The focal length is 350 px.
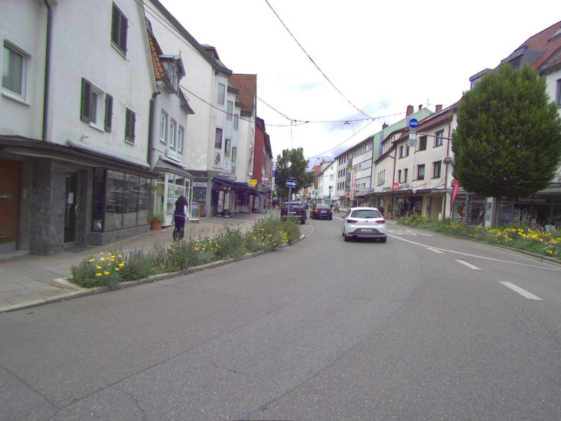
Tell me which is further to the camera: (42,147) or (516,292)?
(42,147)

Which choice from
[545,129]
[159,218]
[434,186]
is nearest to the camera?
[159,218]

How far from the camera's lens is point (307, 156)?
63.7m

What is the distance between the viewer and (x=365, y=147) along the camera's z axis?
187 feet

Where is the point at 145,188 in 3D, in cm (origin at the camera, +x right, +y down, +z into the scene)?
(-561, -86, 1403)

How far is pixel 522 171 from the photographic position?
17.2 meters

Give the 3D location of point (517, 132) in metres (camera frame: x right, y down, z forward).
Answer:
(11.00, -3.51, 16.74)

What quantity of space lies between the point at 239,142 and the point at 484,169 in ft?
78.1

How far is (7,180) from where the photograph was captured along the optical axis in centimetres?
787

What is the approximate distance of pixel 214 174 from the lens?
2476cm

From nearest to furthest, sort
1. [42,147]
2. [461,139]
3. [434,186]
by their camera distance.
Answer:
[42,147], [461,139], [434,186]

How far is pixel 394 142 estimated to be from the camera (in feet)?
143

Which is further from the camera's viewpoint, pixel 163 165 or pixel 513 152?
pixel 513 152

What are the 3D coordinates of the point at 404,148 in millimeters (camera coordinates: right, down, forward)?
(14393, -6943, 41108)

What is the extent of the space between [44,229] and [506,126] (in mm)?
19150

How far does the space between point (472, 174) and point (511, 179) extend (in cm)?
170

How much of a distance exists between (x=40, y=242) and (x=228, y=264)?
4711 millimetres

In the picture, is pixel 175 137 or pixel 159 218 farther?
pixel 175 137

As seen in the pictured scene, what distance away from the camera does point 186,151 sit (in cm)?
2365

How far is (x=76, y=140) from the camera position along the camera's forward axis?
9.06m

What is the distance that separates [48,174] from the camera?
27.2 ft

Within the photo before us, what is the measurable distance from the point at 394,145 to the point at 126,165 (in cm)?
3782

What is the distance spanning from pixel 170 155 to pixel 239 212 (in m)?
11.5
